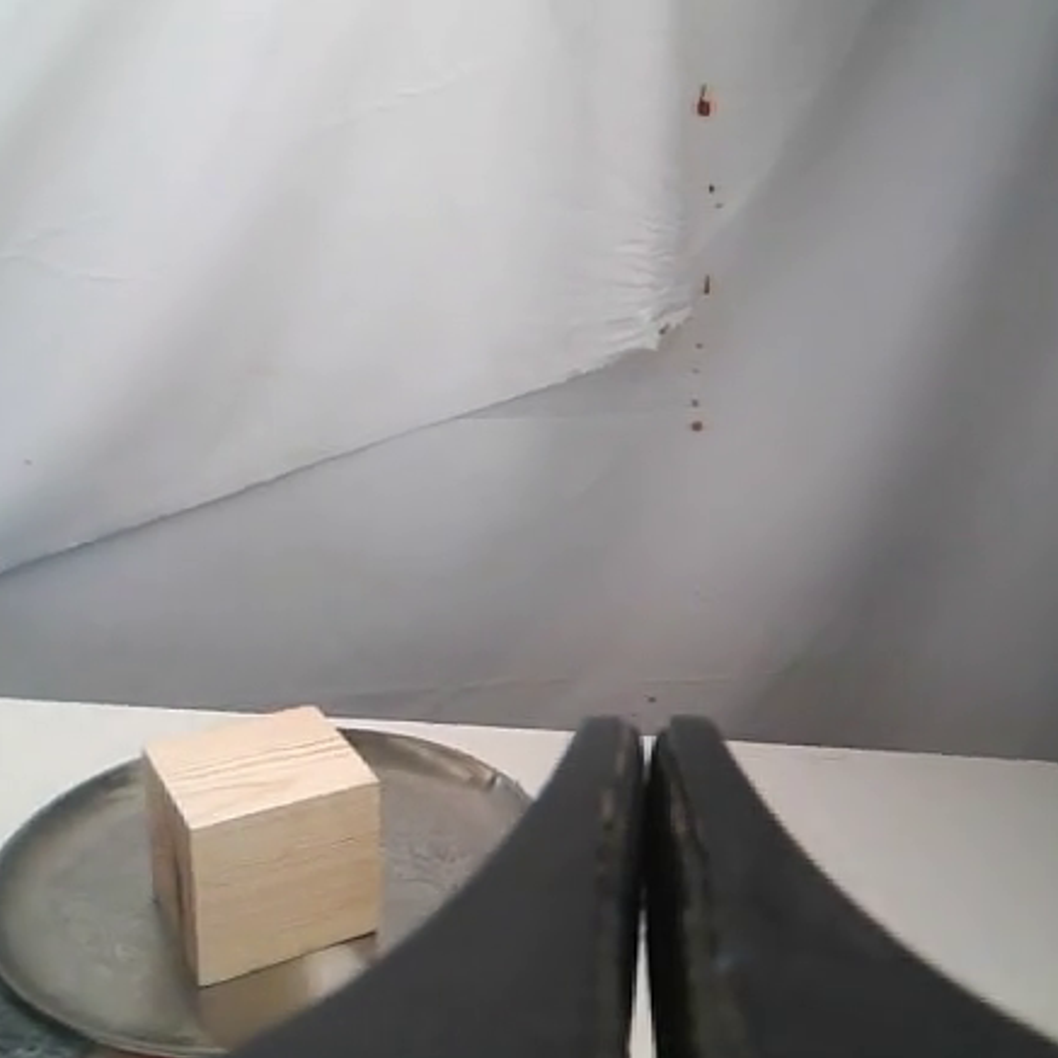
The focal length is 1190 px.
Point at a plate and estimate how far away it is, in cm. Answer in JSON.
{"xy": [64, 909], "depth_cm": 54.9}
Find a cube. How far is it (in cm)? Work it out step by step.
Pixel: (262, 838)
Endpoints: (236, 722), (300, 953)
Span in pixels = √((300 - 236)² + (953 - 722)²) = 240 px
Real span ≈ 10.9 cm
Depth = focal length × real span / span in pixels = 1190 × 10.9 / 240 = 54.0 cm
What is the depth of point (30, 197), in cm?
90.4
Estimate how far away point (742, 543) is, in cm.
102.8
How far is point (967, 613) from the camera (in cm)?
105.7
